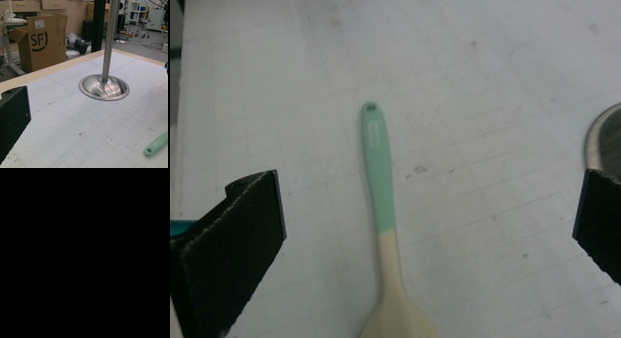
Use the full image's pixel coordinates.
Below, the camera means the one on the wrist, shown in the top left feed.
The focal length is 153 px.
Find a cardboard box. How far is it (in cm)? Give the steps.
Location: (40, 42)
Edges: (17, 45), (65, 43)
Apparent size = √((65 − 17)² + (45 − 43)²) = 48 px
Physical size ≈ 57.0 cm
Depth = focal length × physical size ÷ apparent size = 153 × 57.0 ÷ 48 = 181.7 cm
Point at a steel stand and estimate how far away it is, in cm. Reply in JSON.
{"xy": [104, 86], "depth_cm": 44.8}
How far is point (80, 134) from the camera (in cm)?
29.7
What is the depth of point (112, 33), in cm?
38.7
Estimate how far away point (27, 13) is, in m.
2.401
